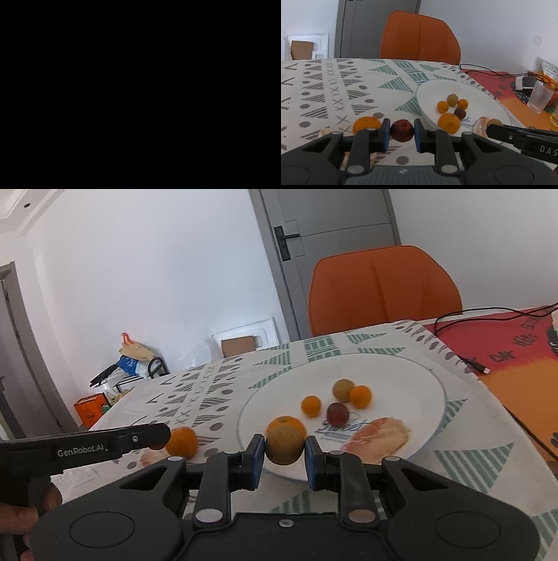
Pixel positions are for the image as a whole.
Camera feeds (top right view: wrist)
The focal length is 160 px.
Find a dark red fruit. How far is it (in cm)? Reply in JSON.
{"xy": [401, 130], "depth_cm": 12.9}
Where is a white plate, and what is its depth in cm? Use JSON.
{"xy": [486, 95], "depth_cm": 34.4}
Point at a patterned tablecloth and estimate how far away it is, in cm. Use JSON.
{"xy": [297, 95], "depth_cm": 25.6}
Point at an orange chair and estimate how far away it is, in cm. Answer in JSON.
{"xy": [419, 38], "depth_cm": 81.8}
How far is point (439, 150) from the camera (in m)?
0.077
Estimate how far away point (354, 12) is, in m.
1.413
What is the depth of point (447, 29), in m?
0.843
